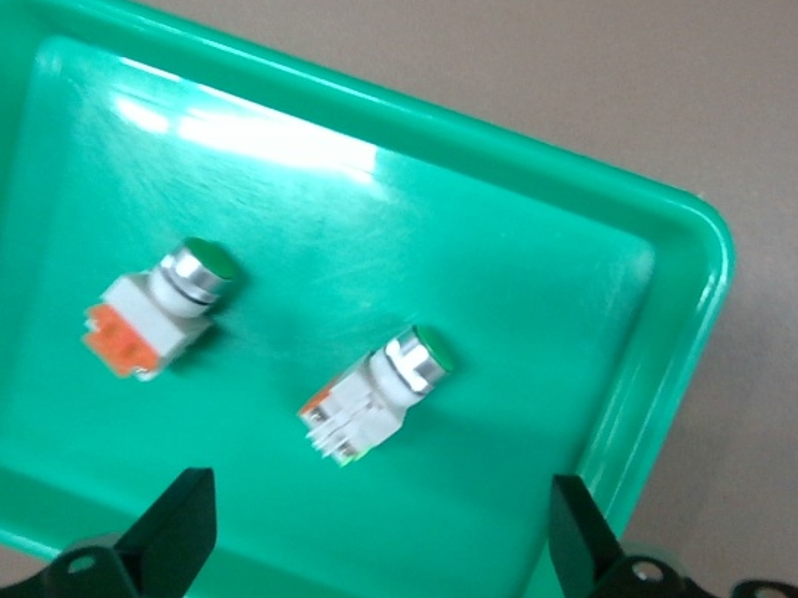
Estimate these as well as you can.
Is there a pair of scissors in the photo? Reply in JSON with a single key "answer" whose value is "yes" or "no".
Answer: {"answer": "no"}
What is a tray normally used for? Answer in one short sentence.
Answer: A tray is normally used for holding or carrying items.
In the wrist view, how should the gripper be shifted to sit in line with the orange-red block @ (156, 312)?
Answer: Left: 10.0 cm; up: 4.7 cm.
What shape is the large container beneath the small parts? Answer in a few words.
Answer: Rectangular with rounded corners
